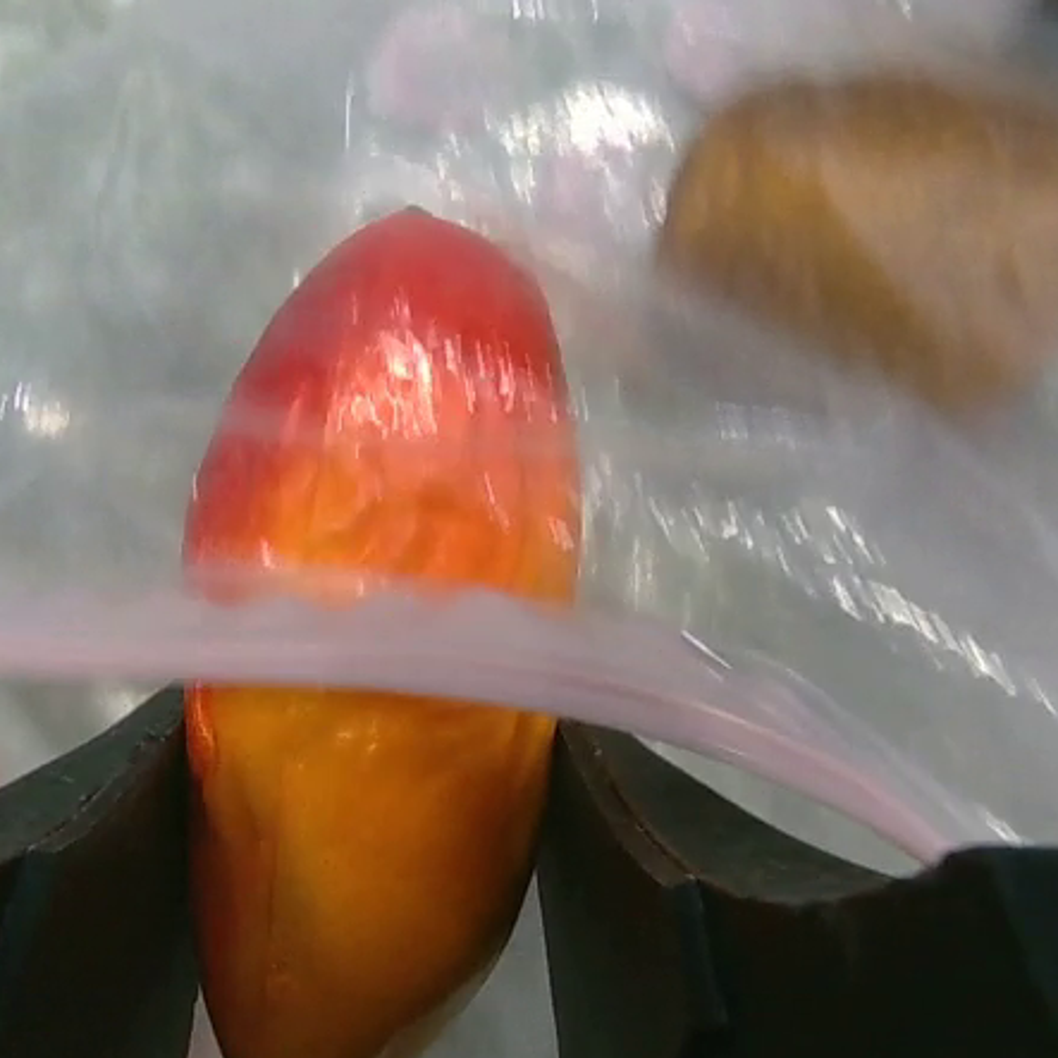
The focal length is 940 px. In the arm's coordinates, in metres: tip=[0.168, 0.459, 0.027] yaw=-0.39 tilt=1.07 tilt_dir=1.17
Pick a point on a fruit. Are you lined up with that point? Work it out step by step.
Fruit: at (397, 431)
Spot straight below the gripper: (379, 684)
Gap right in the image: about 0.004 m
Gap up in the image: about 0.028 m
Image right, in the arm's axes = (cos(yaw), sin(yaw)) = (cos(-0.39), sin(-0.39)) = (0.925, -0.380)
Image up, in the arm's axes = (-sin(yaw), cos(yaw)) = (0.380, 0.925)
Move = gap right * image right + gap up * image up = 0.004 * (0.925, -0.380) + 0.028 * (0.380, 0.925) = (0.014, 0.024) m
New position = tip + move = (0.168, 0.459) + (0.014, 0.024) = (0.182, 0.483) m
Length of the move = sqrt(0.014^2 + 0.024^2) = 0.028 m
Lined up (within 0.02 m)? 0.028 >= 0.02, so no
